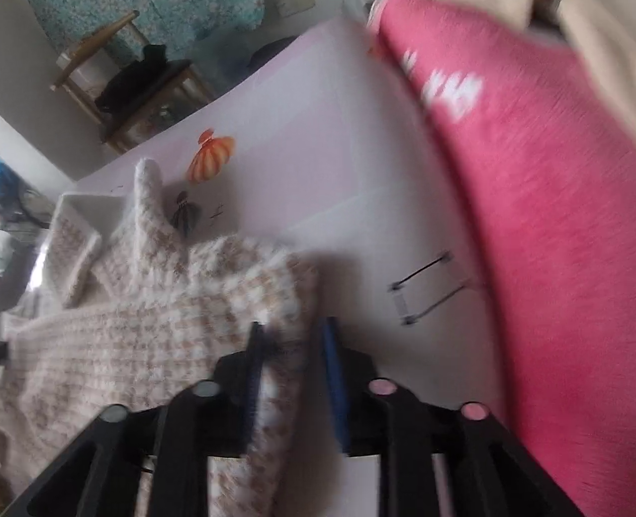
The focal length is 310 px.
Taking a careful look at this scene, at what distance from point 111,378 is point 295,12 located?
1491 mm

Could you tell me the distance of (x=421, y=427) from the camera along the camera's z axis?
0.064 meters

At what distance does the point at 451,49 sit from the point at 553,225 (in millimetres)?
140

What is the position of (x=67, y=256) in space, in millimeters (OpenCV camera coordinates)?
(-261, -2, 247)

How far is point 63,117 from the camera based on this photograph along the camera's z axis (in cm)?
97.5

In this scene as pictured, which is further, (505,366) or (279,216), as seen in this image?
(279,216)

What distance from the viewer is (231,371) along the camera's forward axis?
8.7 cm

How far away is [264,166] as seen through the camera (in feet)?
0.681

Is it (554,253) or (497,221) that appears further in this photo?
(497,221)

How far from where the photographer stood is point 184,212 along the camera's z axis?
237mm

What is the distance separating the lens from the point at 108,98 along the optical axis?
0.763 m

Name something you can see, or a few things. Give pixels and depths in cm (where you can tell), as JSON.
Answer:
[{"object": "coat", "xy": [154, 335], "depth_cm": 14.4}, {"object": "pink fleece blanket", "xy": [571, 275]}]

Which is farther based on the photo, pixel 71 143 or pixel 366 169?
pixel 71 143

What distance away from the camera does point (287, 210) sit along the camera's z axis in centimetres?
17.3

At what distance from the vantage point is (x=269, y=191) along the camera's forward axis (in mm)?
192

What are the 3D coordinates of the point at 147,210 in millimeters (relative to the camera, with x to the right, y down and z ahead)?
(-119, -34, 192)

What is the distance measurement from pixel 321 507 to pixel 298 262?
4.05 inches

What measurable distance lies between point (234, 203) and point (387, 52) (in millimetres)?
189
